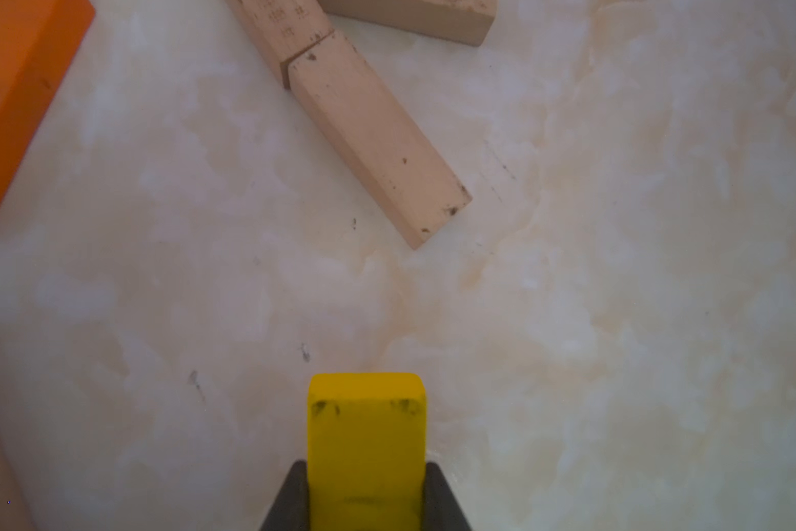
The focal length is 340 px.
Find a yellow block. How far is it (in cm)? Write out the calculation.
Position in the image: (364, 409)
Endpoints: (308, 483), (422, 483)
Size in the image = 422 − 308 = 114 px
Physical size ≈ 2.7 cm
Depth = focal length × physical size ÷ size in the image = 340 × 2.7 ÷ 114 = 8.1 cm
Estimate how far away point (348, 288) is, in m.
0.129
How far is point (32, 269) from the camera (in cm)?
11.8
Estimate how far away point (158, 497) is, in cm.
11.5
